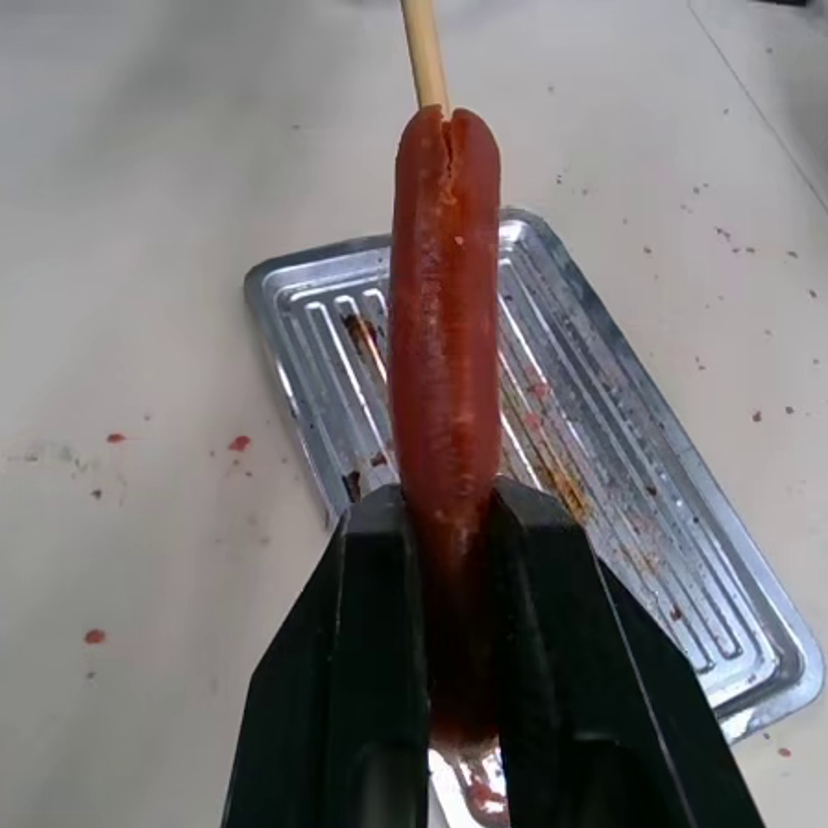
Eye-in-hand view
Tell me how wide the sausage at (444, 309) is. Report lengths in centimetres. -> ~1.4 centimetres
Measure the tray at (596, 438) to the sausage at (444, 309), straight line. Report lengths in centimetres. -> ~19.7 centimetres
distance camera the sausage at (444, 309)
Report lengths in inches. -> ~3.8 inches
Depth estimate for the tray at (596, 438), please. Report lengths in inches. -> ~11.0 inches
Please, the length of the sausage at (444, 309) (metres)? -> ~0.086 metres
